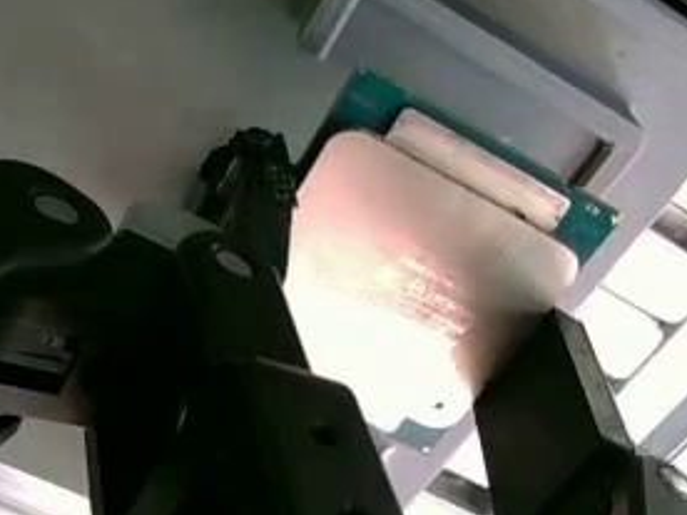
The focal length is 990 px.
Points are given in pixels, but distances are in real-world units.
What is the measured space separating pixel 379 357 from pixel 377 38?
1.97 inches

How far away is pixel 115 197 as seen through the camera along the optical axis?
18.5cm

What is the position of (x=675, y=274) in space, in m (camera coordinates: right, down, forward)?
(0.067, 0.004, 0.201)

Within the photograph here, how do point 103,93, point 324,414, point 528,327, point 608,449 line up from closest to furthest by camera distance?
point 324,414 < point 608,449 < point 528,327 < point 103,93

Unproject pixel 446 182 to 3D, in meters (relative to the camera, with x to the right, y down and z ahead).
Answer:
(0.015, -0.010, 0.142)

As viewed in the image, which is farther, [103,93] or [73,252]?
[103,93]

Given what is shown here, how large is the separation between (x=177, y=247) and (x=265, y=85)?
6.5 centimetres

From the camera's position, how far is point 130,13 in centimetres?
16.9

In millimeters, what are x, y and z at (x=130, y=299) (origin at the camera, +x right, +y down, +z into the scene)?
(-24, 5, 111)

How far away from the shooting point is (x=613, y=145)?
0.17 m

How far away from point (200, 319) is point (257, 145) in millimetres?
49

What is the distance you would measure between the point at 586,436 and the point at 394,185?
44 millimetres

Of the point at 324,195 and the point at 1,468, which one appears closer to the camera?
the point at 324,195

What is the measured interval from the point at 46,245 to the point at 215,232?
0.93 inches

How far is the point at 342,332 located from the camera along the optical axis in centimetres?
15.3

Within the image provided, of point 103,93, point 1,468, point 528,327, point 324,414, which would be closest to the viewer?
point 324,414

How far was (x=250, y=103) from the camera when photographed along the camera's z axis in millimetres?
176

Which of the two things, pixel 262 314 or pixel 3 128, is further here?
pixel 3 128

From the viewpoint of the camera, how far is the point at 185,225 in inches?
4.95

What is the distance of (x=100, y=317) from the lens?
10.9 centimetres

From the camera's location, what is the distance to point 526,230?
0.479 ft

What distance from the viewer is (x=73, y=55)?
6.79 inches

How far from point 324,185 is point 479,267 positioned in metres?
0.03
